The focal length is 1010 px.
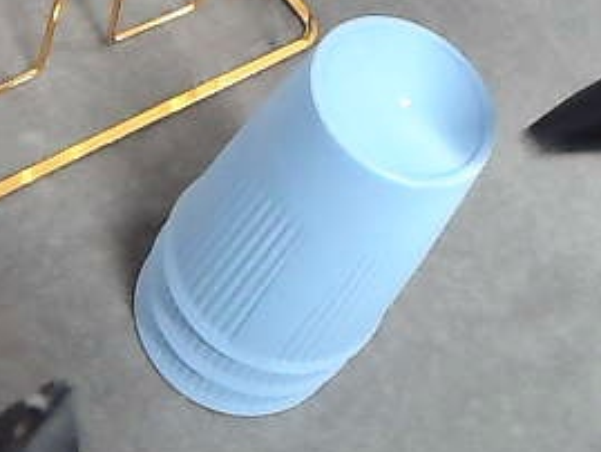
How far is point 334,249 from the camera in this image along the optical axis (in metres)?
0.289

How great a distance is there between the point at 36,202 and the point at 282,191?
141mm

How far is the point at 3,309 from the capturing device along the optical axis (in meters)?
0.368

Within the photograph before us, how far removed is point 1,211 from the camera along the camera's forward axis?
0.385 metres

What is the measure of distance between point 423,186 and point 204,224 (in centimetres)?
8.4

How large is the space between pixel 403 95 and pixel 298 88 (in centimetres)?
2.9

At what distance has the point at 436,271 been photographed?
1.435 ft

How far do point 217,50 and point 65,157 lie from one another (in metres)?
0.091

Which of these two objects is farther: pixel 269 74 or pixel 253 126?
pixel 269 74

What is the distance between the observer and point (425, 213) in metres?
0.280

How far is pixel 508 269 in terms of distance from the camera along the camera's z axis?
1.479 ft

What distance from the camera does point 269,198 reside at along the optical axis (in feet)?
0.950

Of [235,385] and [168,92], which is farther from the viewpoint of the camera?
[168,92]

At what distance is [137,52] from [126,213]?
0.079 m

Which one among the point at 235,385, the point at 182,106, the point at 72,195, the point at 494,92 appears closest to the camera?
the point at 235,385

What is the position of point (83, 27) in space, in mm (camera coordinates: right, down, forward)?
(-91, -84, 435)

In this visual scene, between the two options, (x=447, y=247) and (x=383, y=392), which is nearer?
(x=383, y=392)

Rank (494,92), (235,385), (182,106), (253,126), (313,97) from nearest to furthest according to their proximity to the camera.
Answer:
(313,97), (253,126), (235,385), (182,106), (494,92)

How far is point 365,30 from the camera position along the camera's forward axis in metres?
0.277

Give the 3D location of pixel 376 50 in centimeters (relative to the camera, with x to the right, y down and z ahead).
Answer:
(2.1, -4.8, 27.6)

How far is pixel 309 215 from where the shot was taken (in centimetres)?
28.2

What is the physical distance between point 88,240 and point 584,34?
0.994ft

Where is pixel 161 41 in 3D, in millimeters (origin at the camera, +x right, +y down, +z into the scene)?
(-60, -81, 445)
